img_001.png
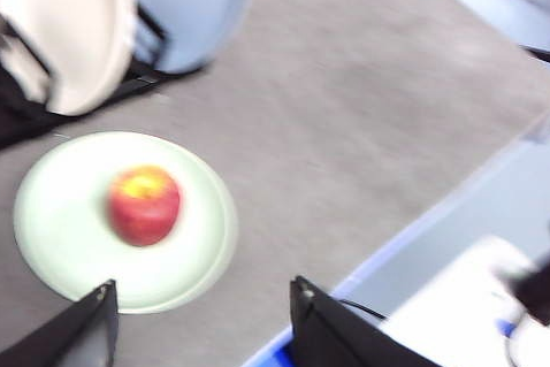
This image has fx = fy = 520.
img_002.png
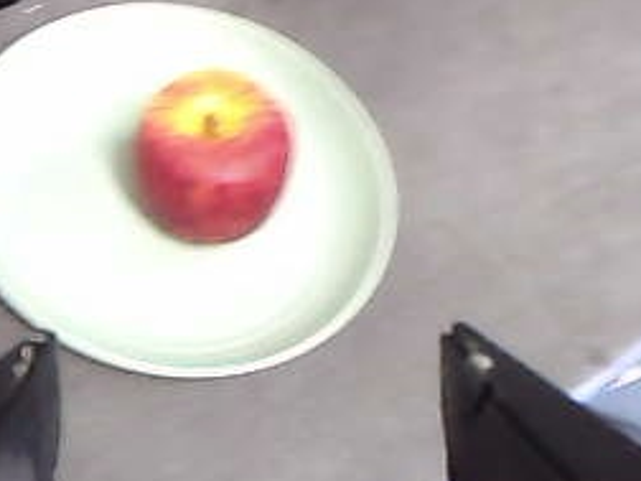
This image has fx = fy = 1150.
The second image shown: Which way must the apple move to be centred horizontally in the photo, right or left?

right

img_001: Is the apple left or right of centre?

left

